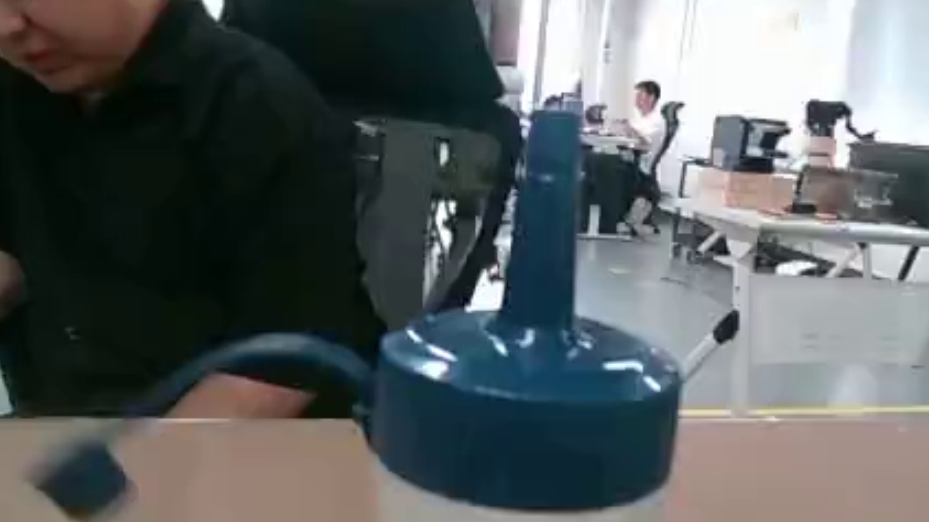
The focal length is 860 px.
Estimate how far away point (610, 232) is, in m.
5.950
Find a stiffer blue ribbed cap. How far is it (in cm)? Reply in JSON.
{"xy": [529, 406], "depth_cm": 11.8}
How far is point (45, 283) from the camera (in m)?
0.809
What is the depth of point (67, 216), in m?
0.780
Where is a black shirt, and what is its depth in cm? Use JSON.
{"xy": [172, 214], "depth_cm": 75.9}
